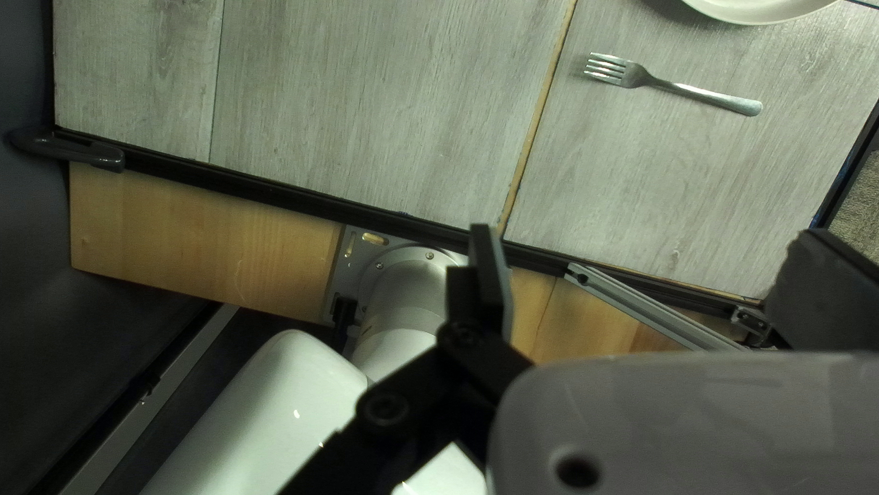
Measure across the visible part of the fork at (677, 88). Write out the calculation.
Actual size ≈ 17.4 cm
Edges: (587, 62), (759, 112)
Size in pixels = √((759 - 587)² + (112 - 62)²) = 179 px
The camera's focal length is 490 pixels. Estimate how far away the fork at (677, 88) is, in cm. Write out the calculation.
Distance from the camera = focal length × actual size / size in pixels = 490 × 17.4 / 179 = 47.6 cm
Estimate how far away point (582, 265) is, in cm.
51.6
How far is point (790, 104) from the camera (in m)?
0.471
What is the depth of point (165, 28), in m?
0.464
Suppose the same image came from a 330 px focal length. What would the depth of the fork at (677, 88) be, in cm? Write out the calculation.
Distance from the camera = focal length × actual size / size in pixels = 330 × 17.4 / 179 = 32.1 cm
